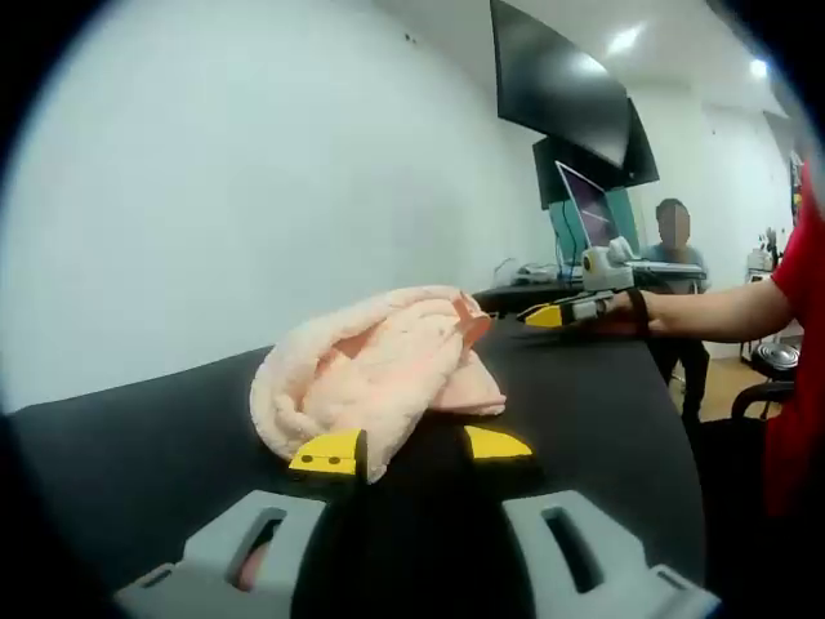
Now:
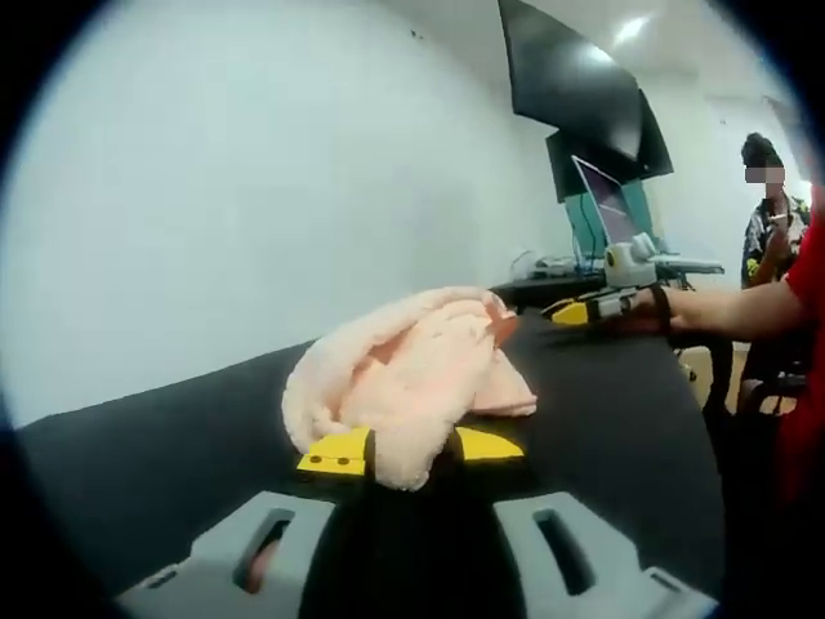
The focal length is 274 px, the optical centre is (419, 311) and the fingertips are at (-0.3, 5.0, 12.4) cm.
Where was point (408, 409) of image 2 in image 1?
[371, 402]
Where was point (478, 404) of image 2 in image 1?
[445, 401]
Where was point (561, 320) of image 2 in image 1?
[534, 323]
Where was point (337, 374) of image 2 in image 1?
[302, 365]
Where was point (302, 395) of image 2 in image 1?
[269, 385]
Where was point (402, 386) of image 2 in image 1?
[366, 379]
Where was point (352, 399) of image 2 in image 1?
[316, 390]
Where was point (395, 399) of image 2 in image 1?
[358, 392]
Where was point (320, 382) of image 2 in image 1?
[286, 372]
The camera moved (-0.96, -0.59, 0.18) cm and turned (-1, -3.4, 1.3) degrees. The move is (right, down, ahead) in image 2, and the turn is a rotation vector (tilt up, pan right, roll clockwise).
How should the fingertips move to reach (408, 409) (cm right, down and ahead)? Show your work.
In image 1: (371, 402)
Lens distortion: too large to triangulate
Estimated depth ~ 13.6 cm
Right of the camera ~ -0.6 cm
Down from the camera ~ 5.1 cm
From the fingertips = (right, down, depth) - fingertips = (-0.6, 5.1, 13.6) - (-0.3, 5.0, 12.4) = (-0.3, 0.1, 1.2) cm
Between the fingers? maybe
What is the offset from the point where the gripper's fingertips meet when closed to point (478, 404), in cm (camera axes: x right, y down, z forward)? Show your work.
In image 1: (445, 401)
Lens distortion: too large to triangulate
Estimated depth ~ 18.4 cm
Right of the camera ~ 4.3 cm
Down from the camera ~ 6.6 cm
From the fingertips = (right, down, depth) - fingertips = (4.3, 6.6, 18.4) - (-0.3, 5.0, 12.4) = (4.6, 1.6, 6.0) cm
Between the fingers? no
